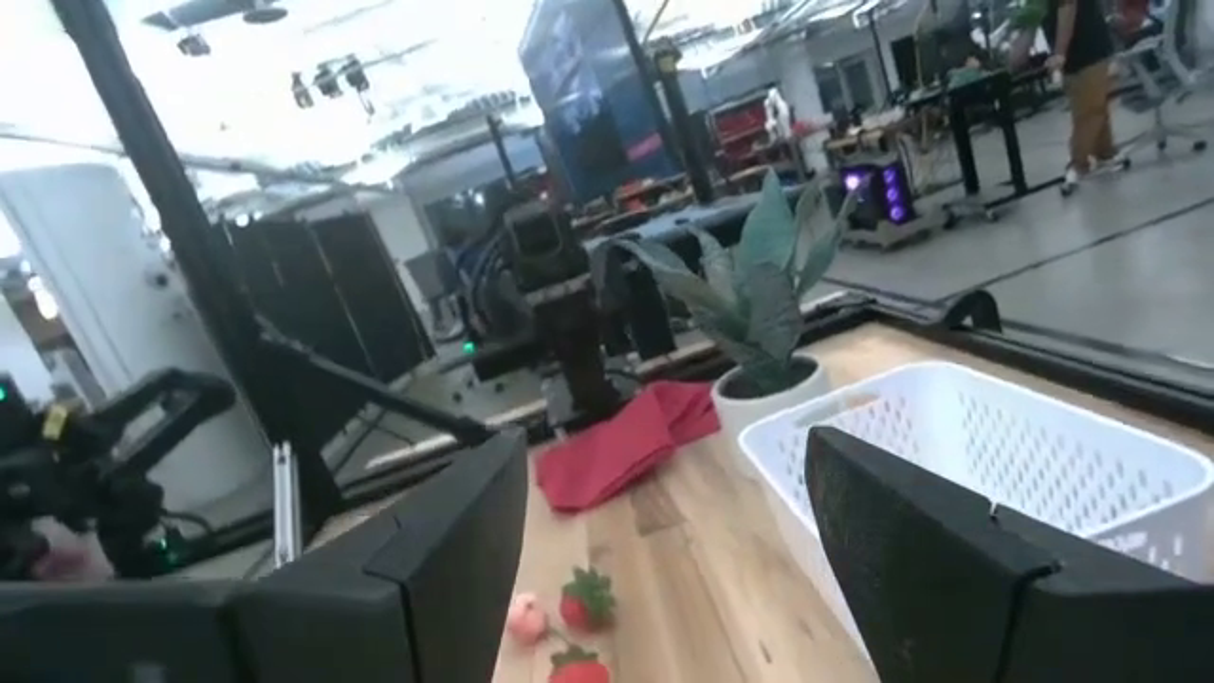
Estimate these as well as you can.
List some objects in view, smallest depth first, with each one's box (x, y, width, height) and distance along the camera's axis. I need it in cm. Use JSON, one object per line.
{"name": "white plastic basket", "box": [740, 362, 474, 287], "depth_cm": 28.8}
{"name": "red strawberry", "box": [560, 567, 55, 65], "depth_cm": 39.9}
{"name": "pink round object", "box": [505, 594, 43, 53], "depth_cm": 40.6}
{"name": "potted green plant", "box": [592, 171, 265, 273], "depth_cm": 47.0}
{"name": "red cloth", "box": [537, 381, 184, 131], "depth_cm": 61.1}
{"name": "large monitor screen", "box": [520, 0, 157, 203], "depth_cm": 120.8}
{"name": "black desk", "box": [907, 70, 155, 141], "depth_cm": 433.7}
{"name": "office chair", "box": [1119, 0, 87, 154], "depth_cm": 440.9}

